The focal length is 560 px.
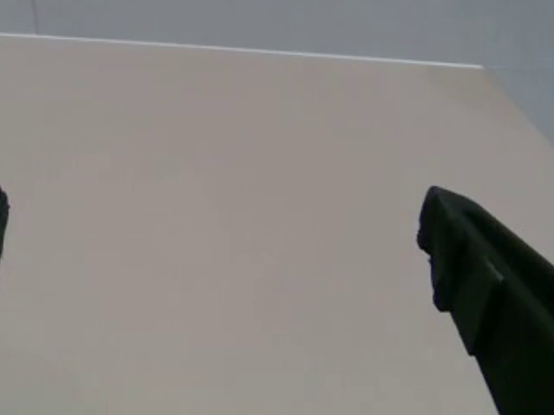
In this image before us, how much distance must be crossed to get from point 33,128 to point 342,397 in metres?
0.374

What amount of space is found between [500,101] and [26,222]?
543mm

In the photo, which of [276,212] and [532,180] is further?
[532,180]

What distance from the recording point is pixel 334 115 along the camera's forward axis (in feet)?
2.014

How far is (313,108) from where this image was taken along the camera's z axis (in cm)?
61.7

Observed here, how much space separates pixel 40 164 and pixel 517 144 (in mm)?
477

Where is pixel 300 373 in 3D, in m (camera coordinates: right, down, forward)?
(0.014, 0.106, 0.361)

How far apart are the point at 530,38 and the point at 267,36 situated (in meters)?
0.358

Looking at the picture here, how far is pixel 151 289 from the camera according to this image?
390 mm

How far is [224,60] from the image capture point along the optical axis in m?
0.674

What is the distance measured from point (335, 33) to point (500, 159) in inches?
12.17

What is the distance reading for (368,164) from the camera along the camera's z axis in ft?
1.805

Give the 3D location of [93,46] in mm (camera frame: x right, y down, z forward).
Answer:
(-226, -199, 662)

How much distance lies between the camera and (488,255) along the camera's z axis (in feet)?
0.338

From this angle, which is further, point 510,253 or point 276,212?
point 276,212

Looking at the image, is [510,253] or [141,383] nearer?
[510,253]

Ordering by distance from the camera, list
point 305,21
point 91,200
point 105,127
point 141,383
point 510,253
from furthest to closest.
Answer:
point 305,21
point 105,127
point 91,200
point 141,383
point 510,253

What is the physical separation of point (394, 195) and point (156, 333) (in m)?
0.259

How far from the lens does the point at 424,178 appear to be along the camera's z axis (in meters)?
0.546

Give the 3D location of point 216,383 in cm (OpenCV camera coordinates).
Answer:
(-3.8, 11.0, 34.4)

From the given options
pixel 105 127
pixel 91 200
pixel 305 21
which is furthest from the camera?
pixel 305 21

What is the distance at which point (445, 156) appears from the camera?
583 millimetres

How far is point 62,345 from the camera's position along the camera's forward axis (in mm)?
342
